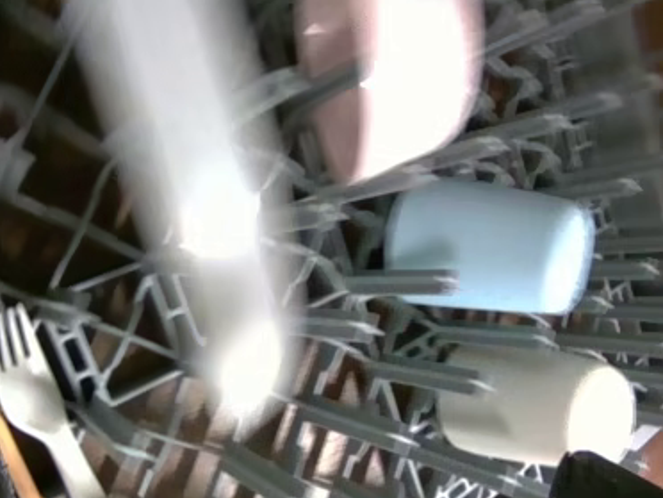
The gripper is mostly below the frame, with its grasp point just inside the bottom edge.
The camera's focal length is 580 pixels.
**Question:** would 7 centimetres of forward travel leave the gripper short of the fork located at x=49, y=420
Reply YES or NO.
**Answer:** YES

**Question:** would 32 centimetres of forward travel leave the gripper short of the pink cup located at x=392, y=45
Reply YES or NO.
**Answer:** NO

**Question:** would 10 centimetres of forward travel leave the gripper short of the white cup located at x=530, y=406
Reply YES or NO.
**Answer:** YES

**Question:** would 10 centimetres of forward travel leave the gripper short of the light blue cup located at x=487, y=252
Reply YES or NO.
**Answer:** YES

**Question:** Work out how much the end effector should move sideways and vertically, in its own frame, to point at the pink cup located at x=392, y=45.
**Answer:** 39 millimetres to the right, 57 millimetres up

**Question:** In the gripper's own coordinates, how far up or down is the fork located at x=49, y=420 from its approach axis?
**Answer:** 87 millimetres down

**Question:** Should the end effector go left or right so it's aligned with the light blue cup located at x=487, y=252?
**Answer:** right

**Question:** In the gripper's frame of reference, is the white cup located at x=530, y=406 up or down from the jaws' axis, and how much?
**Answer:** 123 millimetres down

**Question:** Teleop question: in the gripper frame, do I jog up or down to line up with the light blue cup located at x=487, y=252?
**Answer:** down

